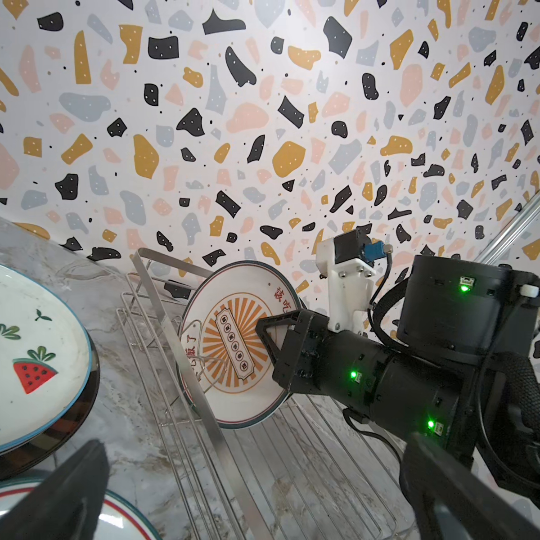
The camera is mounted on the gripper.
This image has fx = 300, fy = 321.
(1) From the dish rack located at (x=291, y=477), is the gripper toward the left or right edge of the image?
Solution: left
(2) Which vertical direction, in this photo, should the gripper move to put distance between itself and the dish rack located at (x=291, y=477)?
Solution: up
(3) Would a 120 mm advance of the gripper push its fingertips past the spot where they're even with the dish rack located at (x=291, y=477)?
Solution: Nope
